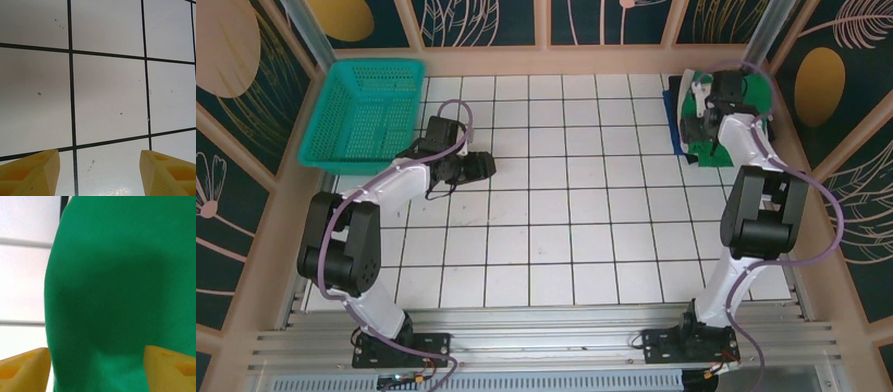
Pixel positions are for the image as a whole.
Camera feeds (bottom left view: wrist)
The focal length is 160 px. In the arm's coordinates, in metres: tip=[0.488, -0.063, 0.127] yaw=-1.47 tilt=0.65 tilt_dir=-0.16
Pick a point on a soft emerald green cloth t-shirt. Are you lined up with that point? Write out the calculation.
Soft emerald green cloth t-shirt: pixel (134, 257)
Going straight down, the gripper lands at: (90, 349)
Gap right in the image: about 0.034 m
Gap up in the image: about 0.068 m
Image right, in the arm's axes = (cos(yaw), sin(yaw)) = (cos(-1.47), sin(-1.47)) = (0.101, -0.995)
Image up, in the arm's axes = (-sin(yaw), cos(yaw)) = (0.995, 0.101)
Move = gap right * image right + gap up * image up = 0.034 * (0.101, -0.995) + 0.068 * (0.995, 0.101) = (0.071, -0.027) m
Goal = tip + move = (0.488, -0.063) + (0.071, -0.027) = (0.559, -0.090) m
Length of the move = sqrt(0.071^2 + (-0.027)^2) = 0.076 m
Lined up (within 0.02 m)? 0.076 >= 0.02, so no
